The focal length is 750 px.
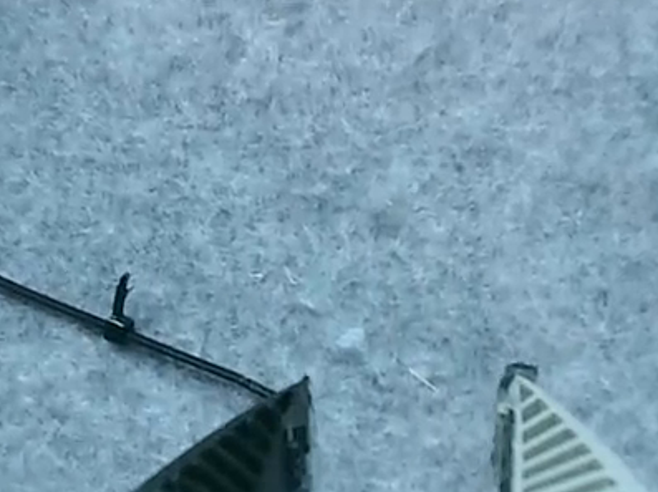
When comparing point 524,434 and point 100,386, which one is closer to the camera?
point 524,434

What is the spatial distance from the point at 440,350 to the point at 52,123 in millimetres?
89

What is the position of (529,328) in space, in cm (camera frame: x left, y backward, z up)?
(-3.5, -13.0, -1.5)

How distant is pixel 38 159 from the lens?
6.00 inches

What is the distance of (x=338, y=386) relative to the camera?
0.137m

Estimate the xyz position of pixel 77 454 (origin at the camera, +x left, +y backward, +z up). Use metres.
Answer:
(0.051, -0.149, -0.042)

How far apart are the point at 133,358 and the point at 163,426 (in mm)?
15

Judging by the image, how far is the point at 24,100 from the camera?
0.503ft

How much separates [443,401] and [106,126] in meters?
0.084

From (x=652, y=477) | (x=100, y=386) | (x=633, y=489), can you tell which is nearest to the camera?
(x=633, y=489)

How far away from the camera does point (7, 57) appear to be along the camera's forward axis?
0.155 meters

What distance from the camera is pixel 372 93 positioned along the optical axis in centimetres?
13.8

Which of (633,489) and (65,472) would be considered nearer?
(633,489)

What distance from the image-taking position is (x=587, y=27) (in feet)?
0.427

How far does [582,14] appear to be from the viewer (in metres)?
0.130

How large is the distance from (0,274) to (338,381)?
7.4 centimetres

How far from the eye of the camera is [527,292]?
0.131 meters

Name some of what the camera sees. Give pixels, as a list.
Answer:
- thin black cable tie (118,328)
